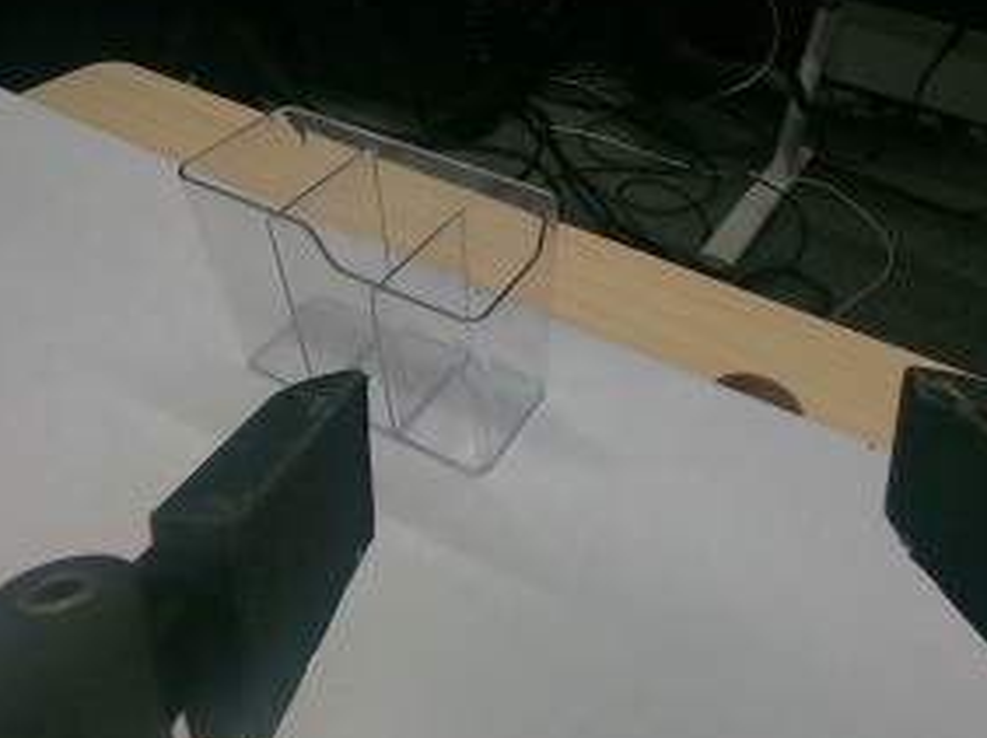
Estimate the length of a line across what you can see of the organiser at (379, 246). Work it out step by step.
Real size ≈ 13.7 cm
Edge pixels: (201, 229), (546, 344)
Apparent size = √((546 - 201)² + (344 - 229)²) = 364 px
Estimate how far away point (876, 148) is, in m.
1.751
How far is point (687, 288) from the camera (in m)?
0.429
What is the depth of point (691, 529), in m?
0.298
